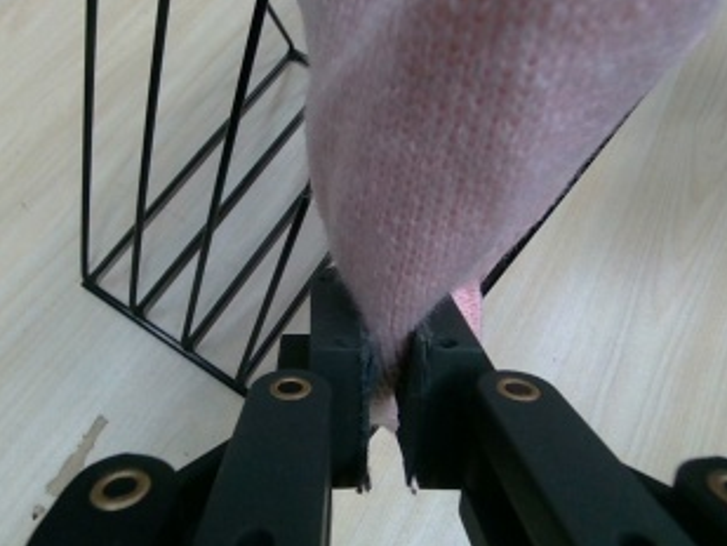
### Locate the cloth and estimate the distance from the camera (centimeters).
(x=464, y=147), 7 cm

### The rack at pixel (x=184, y=205) and pixel (x=229, y=382): distance? Roughly is fine. Answer in a sentence.
The 3D distance between the rack at pixel (x=184, y=205) and pixel (x=229, y=382) comes to 10 cm.

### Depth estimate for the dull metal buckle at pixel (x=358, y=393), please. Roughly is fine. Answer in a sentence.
This image doesn't seem to have a dull metal buckle in it.

